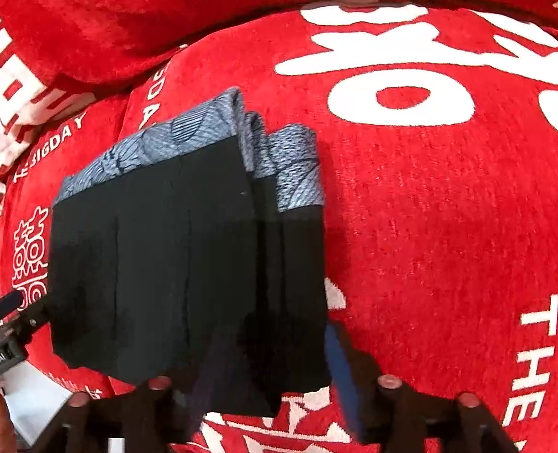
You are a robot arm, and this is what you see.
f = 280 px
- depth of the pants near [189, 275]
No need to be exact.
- About 15 cm.
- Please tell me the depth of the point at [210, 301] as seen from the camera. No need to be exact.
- Roughly 15 cm.
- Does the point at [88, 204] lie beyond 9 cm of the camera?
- yep
